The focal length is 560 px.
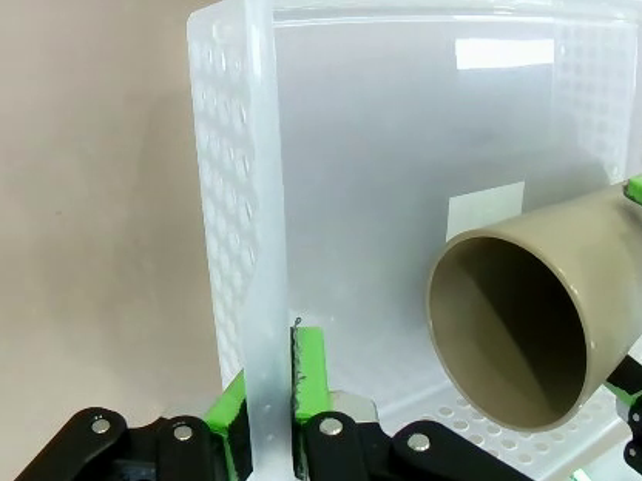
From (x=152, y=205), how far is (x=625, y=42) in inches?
10.35

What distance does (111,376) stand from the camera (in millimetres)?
211

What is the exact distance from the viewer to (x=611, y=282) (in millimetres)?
190

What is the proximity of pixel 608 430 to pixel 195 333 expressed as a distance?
222mm

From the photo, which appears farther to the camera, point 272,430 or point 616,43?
point 616,43

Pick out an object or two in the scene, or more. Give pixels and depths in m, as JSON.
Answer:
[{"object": "cup", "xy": [550, 304], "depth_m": 0.257}]

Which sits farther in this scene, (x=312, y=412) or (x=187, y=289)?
(x=187, y=289)

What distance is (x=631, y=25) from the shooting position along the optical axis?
0.265 m

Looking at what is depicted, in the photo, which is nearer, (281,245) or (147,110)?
(281,245)

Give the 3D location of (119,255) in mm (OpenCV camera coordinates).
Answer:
(-73, 6, 195)

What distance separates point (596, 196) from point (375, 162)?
0.100m

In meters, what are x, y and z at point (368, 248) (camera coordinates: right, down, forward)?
(0.020, 0.004, 0.233)

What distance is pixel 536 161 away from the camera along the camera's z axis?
262mm

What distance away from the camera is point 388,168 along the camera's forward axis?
22.3cm

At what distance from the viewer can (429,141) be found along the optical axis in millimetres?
227

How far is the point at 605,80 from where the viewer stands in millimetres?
269

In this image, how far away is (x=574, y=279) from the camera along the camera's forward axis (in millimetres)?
179

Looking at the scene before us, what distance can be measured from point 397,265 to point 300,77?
9.5cm
